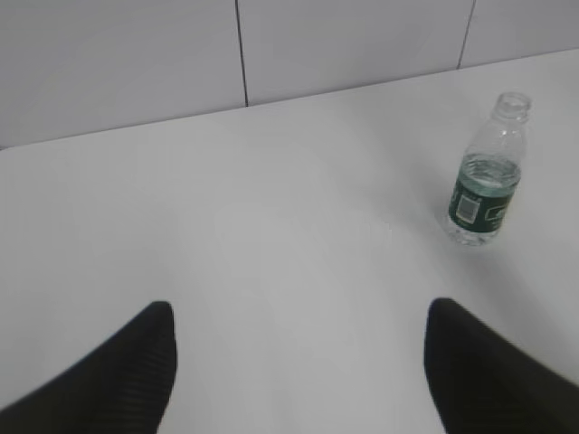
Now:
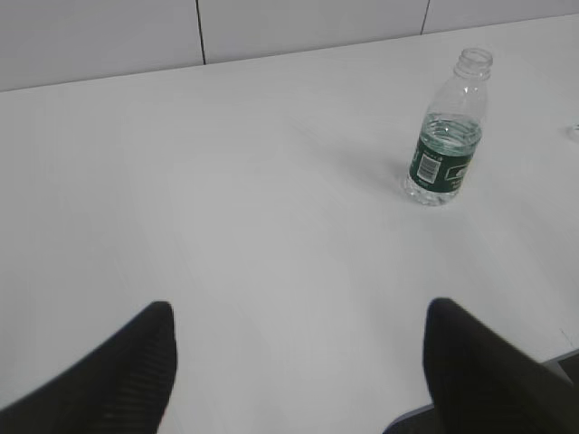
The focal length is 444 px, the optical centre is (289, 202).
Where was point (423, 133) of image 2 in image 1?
[462, 173]
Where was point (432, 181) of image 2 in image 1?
[472, 221]
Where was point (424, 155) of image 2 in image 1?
[463, 196]
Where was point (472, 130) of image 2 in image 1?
[511, 171]
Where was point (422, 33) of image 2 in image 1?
[459, 67]
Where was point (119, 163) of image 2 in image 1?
[168, 203]
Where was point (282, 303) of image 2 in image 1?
[322, 344]
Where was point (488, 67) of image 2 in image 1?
[526, 111]
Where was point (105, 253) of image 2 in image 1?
[155, 291]
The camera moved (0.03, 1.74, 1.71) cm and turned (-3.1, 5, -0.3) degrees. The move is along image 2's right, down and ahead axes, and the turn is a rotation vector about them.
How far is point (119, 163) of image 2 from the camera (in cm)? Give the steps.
In image 1: (168, 203)
Lens distortion: small
With the camera's turn undone = (168, 203) rotated by (3.1, -5, 0.3) degrees = (125, 178)
Disparity in y = 178 − 163 = 15 px
Pixels from centre = 178 − 202 = -24 px
Depth = (focal length × move down − pixels from centre × move ahead) ÷ disparity = (444 × 1.74 − (-24) × 1.71) ÷ 15 = (772.56 − (-41.04)) ÷ 15 = 813.6 ÷ 15 = 54.2 cm
